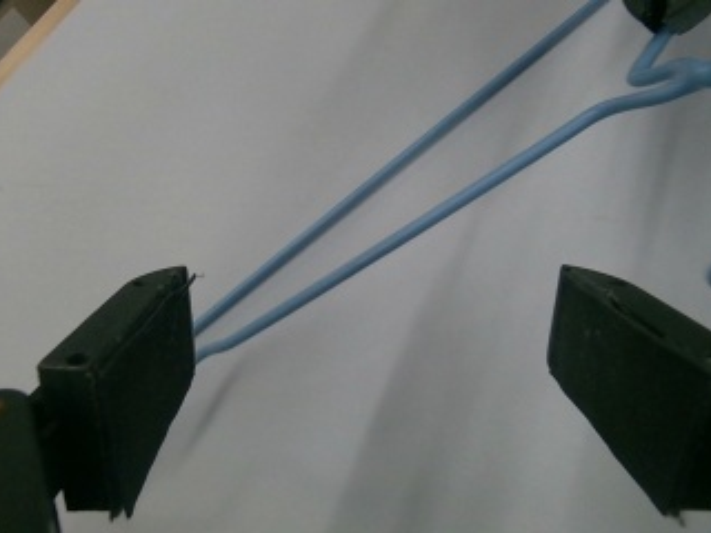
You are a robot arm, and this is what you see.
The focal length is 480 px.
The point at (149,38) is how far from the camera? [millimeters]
~327 millimeters
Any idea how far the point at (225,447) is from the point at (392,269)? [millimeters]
~89 millimeters
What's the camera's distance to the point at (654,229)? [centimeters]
~16.9 centimeters
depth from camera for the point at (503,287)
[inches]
~6.8 inches
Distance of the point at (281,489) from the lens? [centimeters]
~15.6 centimeters
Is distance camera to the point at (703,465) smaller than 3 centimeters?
no
